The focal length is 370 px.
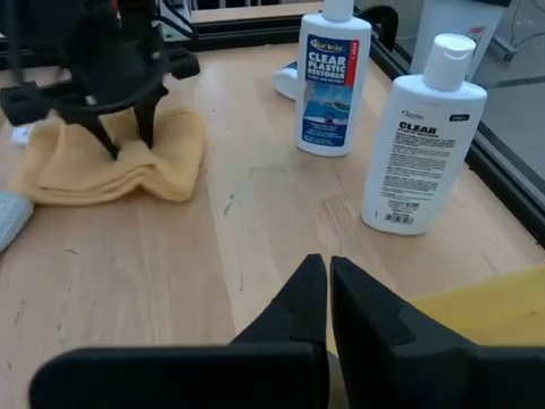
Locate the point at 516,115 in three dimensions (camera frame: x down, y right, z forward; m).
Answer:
(-0.509, 1.390, 2.019)

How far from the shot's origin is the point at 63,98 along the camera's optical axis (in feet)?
1.098

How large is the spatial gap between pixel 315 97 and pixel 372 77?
227mm

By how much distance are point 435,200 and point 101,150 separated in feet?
1.150

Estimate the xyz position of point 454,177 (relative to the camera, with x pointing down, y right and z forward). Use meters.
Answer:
(-0.023, 0.155, 0.305)

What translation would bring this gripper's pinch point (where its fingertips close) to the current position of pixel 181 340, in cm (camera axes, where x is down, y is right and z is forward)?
(8.5, -8.6, 17.7)

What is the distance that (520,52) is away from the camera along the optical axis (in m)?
2.551

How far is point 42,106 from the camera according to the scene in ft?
1.098

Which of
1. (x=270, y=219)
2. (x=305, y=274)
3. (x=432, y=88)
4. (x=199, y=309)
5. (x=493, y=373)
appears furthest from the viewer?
(x=270, y=219)

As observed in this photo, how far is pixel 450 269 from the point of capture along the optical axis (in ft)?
1.066

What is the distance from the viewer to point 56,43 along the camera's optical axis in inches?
10.43

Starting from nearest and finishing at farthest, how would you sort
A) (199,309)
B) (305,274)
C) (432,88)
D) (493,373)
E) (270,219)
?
(493,373) → (305,274) → (432,88) → (199,309) → (270,219)

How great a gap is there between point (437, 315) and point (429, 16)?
2.084 m

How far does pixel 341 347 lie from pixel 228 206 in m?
0.305

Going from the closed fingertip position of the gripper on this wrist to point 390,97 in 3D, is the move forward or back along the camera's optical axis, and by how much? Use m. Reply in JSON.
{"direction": "forward", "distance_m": 0.165}

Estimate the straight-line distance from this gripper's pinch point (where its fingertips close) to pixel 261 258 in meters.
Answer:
0.232

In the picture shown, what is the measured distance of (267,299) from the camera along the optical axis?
0.309 m

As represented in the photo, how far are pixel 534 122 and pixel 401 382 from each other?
2.450 metres

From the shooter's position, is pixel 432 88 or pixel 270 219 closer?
pixel 432 88

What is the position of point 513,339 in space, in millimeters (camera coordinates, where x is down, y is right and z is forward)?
(104, 186, 271)

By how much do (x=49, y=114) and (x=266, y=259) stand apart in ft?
0.771

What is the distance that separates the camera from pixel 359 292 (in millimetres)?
78

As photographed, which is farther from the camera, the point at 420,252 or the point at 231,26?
the point at 231,26

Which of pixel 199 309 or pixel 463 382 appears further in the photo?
pixel 199 309

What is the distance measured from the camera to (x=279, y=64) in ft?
1.963

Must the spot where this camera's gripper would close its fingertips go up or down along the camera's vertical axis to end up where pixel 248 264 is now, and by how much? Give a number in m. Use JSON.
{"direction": "down", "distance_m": 0.034}

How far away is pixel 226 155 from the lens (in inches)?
17.32
